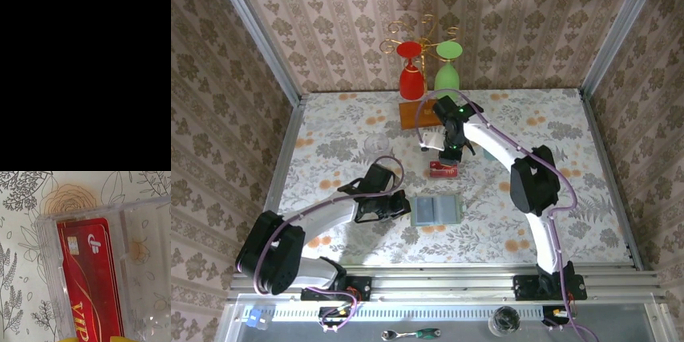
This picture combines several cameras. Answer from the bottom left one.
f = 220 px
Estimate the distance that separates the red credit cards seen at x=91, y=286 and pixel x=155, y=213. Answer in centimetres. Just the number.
7.4
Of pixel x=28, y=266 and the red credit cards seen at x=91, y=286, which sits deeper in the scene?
pixel x=28, y=266
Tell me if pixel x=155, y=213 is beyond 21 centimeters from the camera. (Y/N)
N
